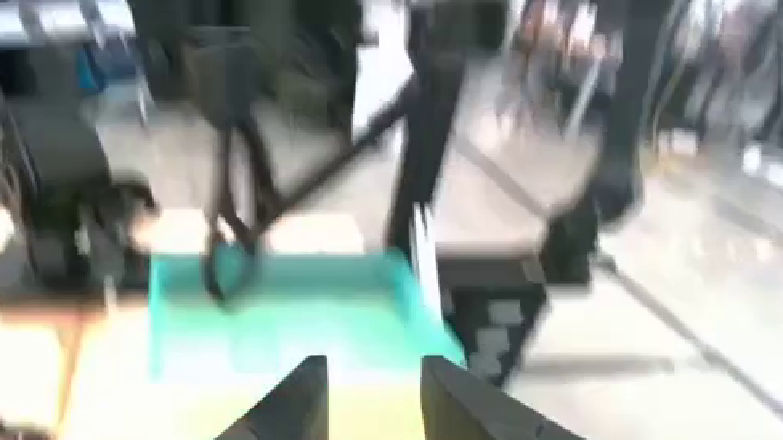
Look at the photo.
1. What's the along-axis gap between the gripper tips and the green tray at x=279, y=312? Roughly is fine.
Close to 0.42 m.
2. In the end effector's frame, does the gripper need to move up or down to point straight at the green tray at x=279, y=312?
It's down in the gripper's frame.
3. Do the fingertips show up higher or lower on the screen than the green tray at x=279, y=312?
The fingertips are lower in the camera image.
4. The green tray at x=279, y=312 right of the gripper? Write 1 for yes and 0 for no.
0
